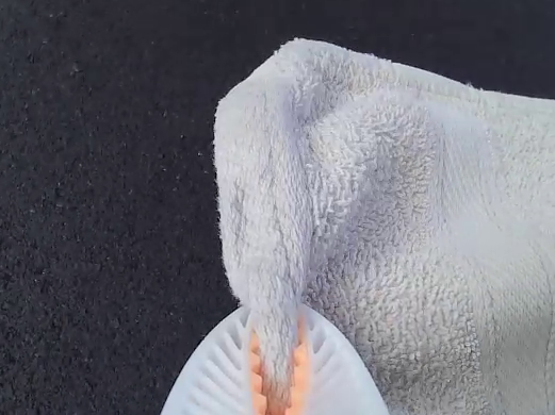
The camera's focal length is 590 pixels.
The surface at x=249, y=105 is at a depth of 13.2 cm.
In camera coordinates, the surface at x=290, y=239 has a depth of 12.3 cm.
Of the surface at x=199, y=12 and the surface at x=438, y=275, nearest the camera position is the surface at x=438, y=275.
The depth of the surface at x=296, y=352 is 11.1 cm.
